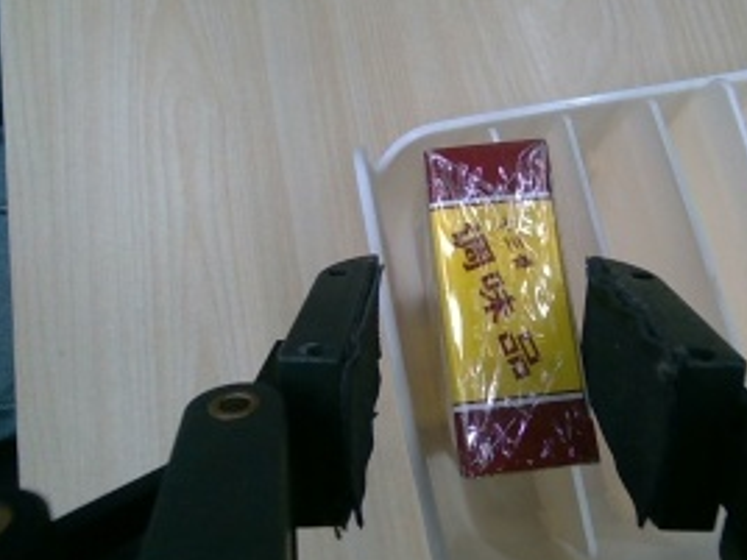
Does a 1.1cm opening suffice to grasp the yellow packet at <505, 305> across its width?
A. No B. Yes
A.
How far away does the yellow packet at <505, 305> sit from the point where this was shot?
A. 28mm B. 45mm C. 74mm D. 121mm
D.
